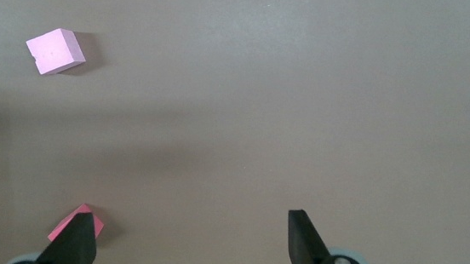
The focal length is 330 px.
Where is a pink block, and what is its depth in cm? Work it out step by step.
Pixel: (55, 50)
Endpoints: (35, 60), (77, 42)
Size in the image = √((77 - 35)² + (60 - 42)²) = 46 px
True size ≈ 7.5 cm
Distance = focal length × true size / size in the image = 330 × 7.5 / 46 = 53.8 cm
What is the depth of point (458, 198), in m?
0.655
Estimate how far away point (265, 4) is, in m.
0.602
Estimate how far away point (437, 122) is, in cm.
63.6
